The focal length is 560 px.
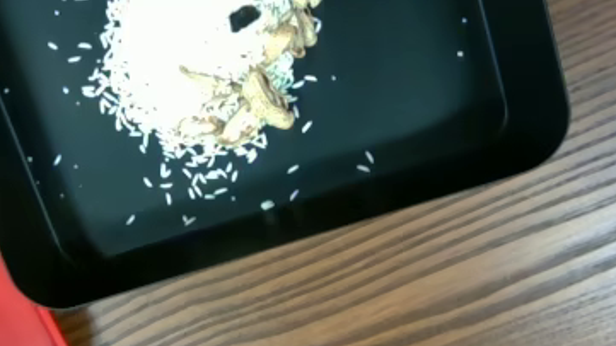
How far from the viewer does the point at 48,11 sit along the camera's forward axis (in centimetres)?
26.6

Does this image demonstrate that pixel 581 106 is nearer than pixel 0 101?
No

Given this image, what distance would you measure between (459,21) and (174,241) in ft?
0.598

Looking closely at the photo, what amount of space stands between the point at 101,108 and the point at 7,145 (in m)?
0.054

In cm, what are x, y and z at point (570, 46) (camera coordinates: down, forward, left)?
(-6.2, 29.0, -12.7)

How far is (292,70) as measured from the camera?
0.913 ft

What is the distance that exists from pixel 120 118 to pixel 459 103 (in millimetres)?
173

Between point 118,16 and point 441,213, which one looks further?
point 441,213

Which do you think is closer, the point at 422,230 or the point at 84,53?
the point at 84,53

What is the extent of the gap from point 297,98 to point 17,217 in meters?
0.155

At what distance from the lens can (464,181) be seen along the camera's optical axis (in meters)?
0.277

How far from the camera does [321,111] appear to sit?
28.5cm

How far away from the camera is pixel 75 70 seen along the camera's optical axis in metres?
0.272

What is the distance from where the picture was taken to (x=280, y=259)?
301 mm

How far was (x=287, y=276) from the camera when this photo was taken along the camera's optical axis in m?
0.303

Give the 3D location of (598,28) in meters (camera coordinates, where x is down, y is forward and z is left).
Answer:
(-0.071, 0.289, -0.140)

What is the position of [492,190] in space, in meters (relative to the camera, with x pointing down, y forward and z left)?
(0.009, 0.301, -0.094)

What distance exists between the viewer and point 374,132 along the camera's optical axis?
289 millimetres

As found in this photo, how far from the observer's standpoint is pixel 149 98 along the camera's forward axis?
0.275 metres

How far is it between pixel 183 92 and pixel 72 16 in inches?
2.71
